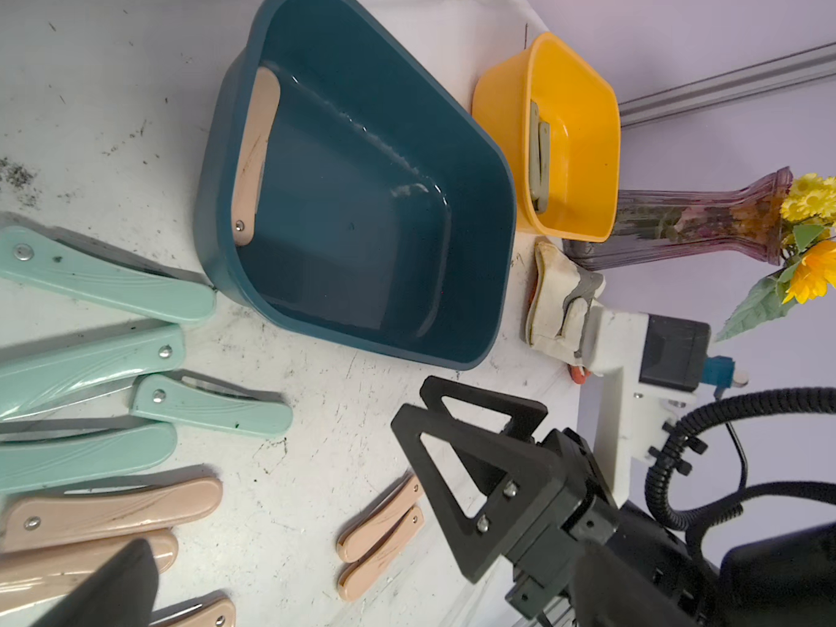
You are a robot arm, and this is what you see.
Input: how far left or right do the fingers have to go to be in line with the teal storage box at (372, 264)
Give it in mm. Use a full sentence.
Output: Taken left-right from the claw, the teal storage box is located 3 millimetres right.
